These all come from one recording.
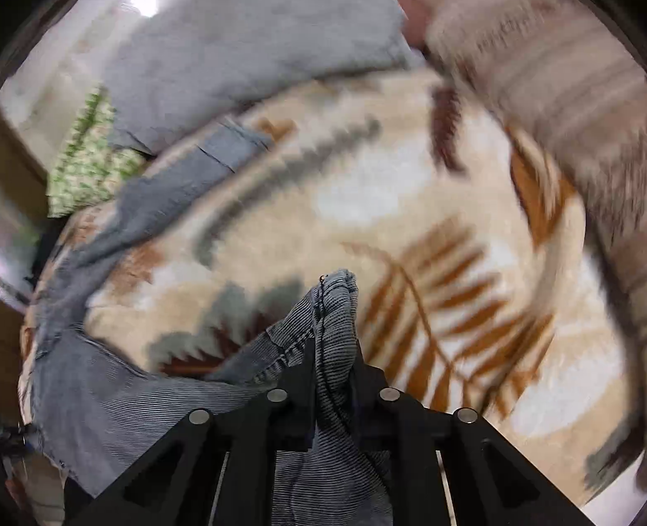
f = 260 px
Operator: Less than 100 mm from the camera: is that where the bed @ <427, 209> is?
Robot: Nope.
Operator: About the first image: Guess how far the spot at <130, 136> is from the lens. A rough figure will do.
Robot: 375 mm.
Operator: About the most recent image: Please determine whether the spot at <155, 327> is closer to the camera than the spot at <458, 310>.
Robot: Nope.
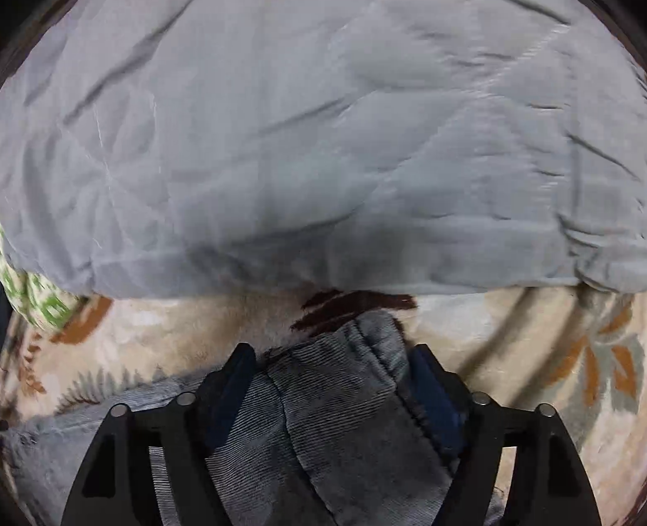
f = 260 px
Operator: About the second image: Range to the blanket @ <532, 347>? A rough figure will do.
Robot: 88 mm.
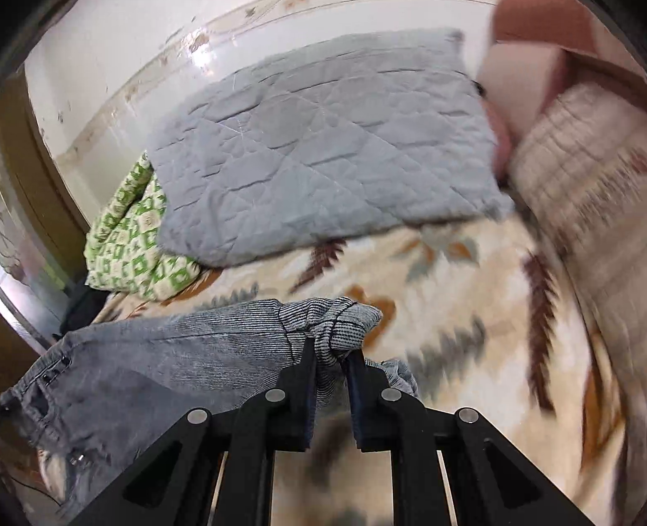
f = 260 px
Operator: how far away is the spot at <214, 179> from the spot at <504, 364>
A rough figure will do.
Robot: 477 mm.
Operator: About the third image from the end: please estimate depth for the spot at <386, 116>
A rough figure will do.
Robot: 269 mm.
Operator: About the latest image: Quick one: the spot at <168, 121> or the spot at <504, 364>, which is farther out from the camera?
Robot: The spot at <168, 121>.
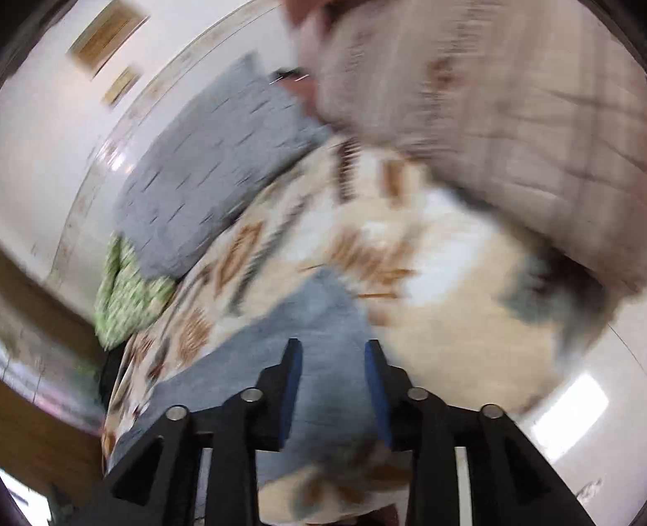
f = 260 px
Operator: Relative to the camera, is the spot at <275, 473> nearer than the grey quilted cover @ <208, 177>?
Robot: Yep.
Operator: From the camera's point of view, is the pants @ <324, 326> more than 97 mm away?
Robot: Yep.
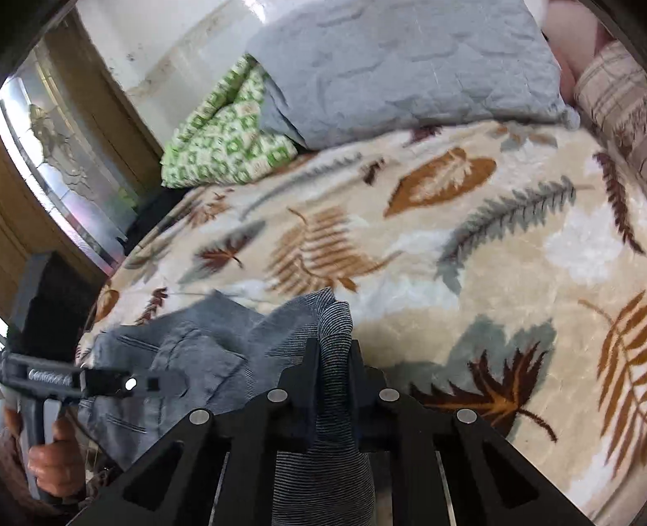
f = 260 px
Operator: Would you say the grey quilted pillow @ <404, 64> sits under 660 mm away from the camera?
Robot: Yep.
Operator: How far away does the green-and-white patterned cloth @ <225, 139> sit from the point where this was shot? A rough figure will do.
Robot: 487 mm.
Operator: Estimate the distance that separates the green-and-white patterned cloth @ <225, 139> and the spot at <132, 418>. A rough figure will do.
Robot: 534 mm.
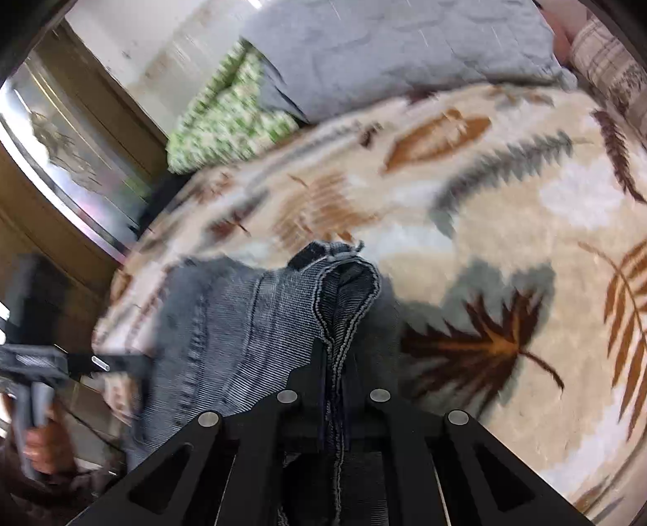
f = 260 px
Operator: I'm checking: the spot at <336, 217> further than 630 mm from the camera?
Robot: Nope.
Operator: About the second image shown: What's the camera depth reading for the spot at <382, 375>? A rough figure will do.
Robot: 104 mm.
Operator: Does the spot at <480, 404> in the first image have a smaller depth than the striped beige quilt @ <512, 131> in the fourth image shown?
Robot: Yep.
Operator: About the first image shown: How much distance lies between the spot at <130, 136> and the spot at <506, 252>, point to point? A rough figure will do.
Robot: 634 mm.
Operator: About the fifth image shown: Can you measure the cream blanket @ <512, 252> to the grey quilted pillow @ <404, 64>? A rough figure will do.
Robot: 365 mm.
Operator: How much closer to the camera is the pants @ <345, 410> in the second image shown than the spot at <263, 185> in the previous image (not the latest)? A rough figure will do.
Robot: 389 mm.
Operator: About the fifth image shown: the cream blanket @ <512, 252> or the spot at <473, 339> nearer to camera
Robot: The spot at <473, 339>.
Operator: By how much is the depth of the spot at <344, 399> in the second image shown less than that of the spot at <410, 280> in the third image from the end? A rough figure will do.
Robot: 97 mm.
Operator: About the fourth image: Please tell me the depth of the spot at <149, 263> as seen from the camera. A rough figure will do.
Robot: 570 mm.
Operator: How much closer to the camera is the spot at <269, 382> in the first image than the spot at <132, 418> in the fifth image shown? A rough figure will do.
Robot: 38 mm.
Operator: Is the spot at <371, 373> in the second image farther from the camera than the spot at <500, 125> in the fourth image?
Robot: Nope.
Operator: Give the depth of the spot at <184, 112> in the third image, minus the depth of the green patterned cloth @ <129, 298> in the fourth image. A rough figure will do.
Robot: -213 mm.
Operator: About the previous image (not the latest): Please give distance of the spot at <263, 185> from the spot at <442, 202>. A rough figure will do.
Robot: 350 mm.
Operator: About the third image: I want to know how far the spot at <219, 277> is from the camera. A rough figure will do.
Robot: 463 mm.
